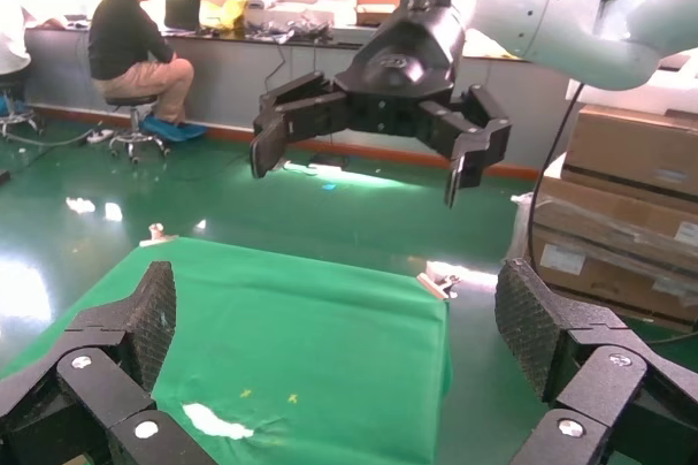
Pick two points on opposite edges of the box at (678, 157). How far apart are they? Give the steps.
Actual size ≈ 28.1 cm
Endpoints: (675, 207), (681, 118)
Size in the image = √((681 - 675)² + (207 - 118)²) = 89 px
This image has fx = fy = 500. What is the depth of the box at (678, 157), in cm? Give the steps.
Distance = focal length × actual size / size in the image = 500 × 28.1 / 89 = 157.9 cm
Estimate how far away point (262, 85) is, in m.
2.922
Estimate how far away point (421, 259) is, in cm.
203.9
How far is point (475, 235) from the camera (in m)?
2.213
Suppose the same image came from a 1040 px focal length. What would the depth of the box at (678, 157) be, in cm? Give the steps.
Distance = focal length × actual size / size in the image = 1040 × 28.1 / 89 = 328.4 cm
